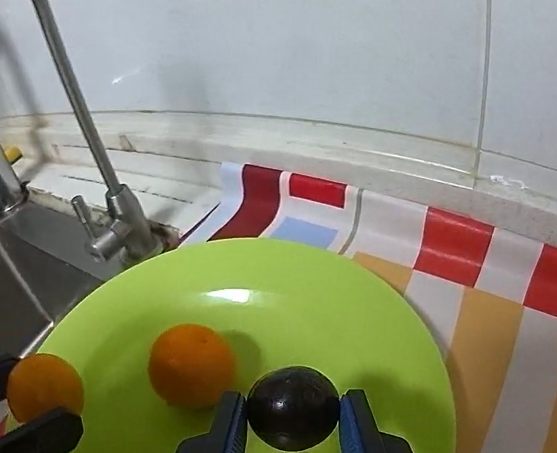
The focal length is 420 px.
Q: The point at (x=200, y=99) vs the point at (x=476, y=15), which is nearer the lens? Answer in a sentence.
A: Measured from the camera, the closer of the point at (x=200, y=99) and the point at (x=476, y=15) is the point at (x=476, y=15).
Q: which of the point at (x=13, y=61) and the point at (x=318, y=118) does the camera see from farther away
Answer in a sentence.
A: In terms of distance to the camera, between the point at (x=13, y=61) and the point at (x=318, y=118) the larger belongs to the point at (x=13, y=61).
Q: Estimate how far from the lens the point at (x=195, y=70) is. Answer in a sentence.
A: The distance from the camera to the point at (x=195, y=70) is 11.9 inches.
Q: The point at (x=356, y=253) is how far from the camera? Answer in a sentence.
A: Looking through the camera, the point at (x=356, y=253) is about 10.2 inches away.
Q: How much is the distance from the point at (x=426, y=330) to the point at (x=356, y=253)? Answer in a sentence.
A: The distance of the point at (x=426, y=330) from the point at (x=356, y=253) is about 3.5 inches.
